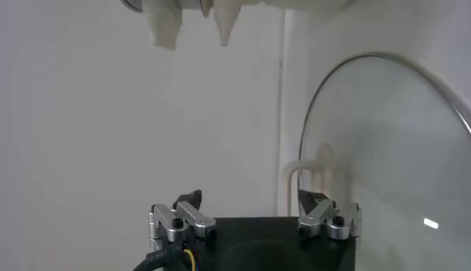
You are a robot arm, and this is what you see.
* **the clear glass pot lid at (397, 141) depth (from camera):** 17.9 cm.
